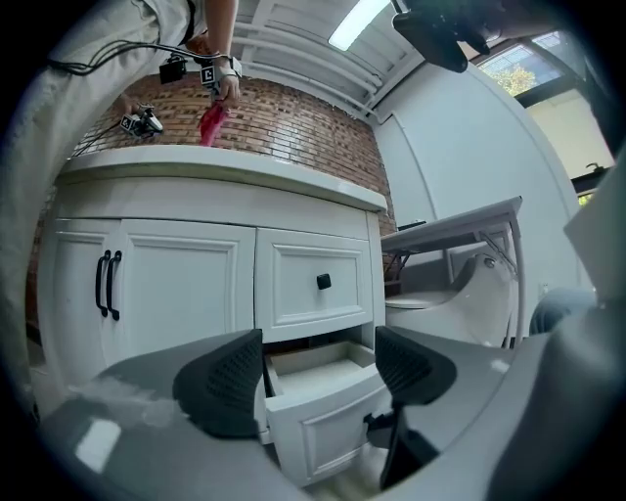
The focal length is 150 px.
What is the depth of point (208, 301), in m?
0.215
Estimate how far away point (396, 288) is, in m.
1.009
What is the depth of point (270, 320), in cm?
25.4
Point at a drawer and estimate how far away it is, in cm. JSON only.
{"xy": [294, 306], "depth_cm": 28.1}
